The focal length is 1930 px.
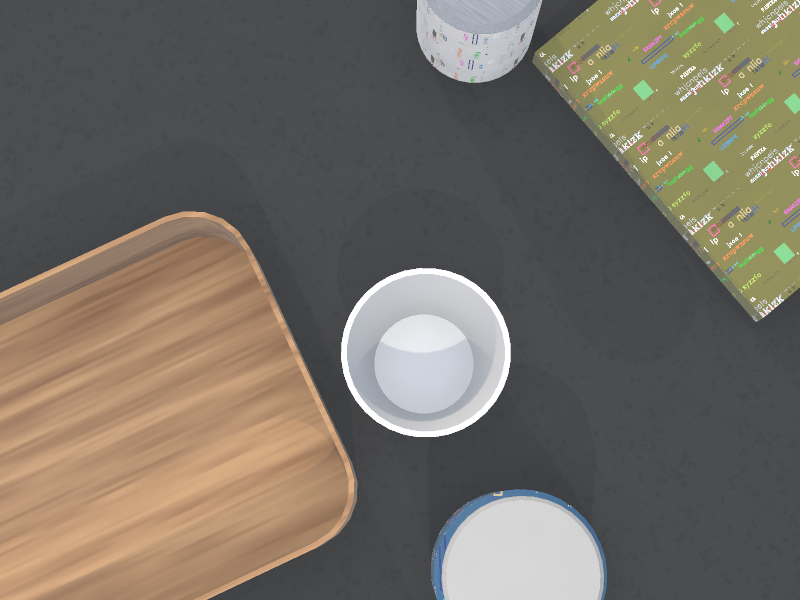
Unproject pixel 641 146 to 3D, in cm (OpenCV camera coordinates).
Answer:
(13.4, -8.5, 106.9)

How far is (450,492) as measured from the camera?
1.072 metres

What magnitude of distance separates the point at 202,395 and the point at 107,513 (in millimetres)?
83

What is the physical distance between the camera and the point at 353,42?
109.9 cm

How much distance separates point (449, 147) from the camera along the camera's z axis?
109.3cm

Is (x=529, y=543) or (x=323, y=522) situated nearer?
(x=529, y=543)

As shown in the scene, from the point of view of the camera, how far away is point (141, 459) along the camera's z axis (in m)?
1.071

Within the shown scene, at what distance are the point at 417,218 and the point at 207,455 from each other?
17.7cm

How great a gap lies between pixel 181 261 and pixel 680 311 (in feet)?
0.922

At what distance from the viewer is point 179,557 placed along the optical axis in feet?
3.495

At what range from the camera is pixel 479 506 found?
3.140 ft

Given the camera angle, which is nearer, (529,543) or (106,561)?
(529,543)

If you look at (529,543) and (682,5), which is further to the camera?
(682,5)

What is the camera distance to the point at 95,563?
1.065m

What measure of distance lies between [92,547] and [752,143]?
0.428 metres

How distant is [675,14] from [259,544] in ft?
1.228

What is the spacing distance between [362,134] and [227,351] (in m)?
0.144

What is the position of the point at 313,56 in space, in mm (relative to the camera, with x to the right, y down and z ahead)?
(-49, -138, 1098)

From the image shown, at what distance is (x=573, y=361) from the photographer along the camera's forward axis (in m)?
1.080

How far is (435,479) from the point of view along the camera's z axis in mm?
1073

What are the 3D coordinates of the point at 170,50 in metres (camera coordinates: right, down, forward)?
(-0.131, -0.142, 1.099)
